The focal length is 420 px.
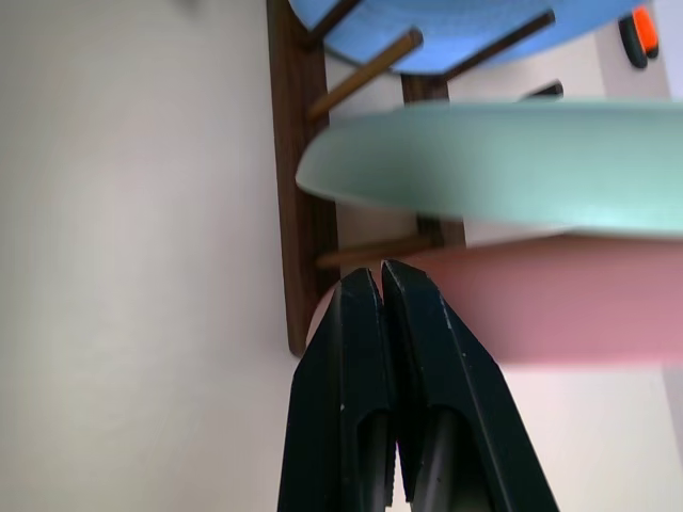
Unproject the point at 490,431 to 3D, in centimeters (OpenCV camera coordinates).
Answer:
(2.1, 2.4, 5.7)

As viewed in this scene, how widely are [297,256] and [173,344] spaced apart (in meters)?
0.06

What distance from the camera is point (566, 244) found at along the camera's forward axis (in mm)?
90

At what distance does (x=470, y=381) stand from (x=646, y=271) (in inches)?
1.96

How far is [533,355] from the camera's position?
0.09 meters

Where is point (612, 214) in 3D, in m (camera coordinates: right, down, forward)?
(0.053, -0.008, 0.081)

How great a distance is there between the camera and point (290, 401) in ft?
0.20

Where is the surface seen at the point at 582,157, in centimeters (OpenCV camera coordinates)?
(5.0, -2.0, 8.4)

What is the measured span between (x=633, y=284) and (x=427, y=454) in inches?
2.23

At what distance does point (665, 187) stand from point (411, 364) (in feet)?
0.19

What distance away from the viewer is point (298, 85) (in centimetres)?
19.6

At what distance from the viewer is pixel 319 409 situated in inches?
2.37

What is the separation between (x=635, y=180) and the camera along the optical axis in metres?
0.08

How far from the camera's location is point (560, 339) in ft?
0.29

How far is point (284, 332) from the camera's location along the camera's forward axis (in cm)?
18.9

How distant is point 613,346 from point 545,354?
0.042 ft

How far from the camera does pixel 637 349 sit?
8.4cm
